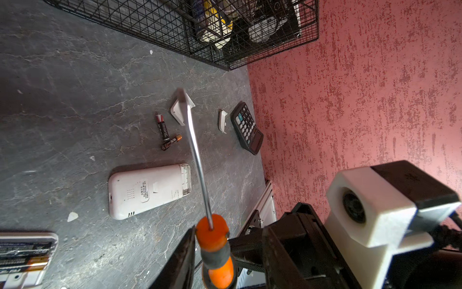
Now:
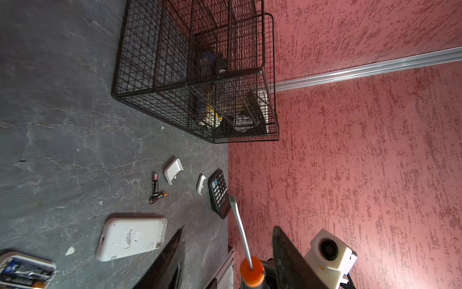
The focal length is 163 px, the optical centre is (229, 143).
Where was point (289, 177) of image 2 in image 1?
[331, 94]
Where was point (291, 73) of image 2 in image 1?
out of view
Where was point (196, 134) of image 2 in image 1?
[203, 59]
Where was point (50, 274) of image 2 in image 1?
[48, 247]
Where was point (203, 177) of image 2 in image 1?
[224, 113]
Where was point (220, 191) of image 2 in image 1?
[247, 127]
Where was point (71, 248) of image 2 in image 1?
[73, 214]
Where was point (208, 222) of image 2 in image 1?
[240, 160]
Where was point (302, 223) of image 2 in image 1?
[349, 145]
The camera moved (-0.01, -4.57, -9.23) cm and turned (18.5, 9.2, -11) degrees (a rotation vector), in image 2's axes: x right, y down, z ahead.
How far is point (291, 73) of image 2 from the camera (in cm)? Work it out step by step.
Match in image 1: out of view, so can't triangulate
Depth ≈ 73.7 cm
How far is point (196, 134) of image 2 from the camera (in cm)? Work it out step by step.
Match in image 1: (203, 59)
Lens distortion: small, but non-square pixels can throw off triangulation
Depth ≈ 51.3 cm
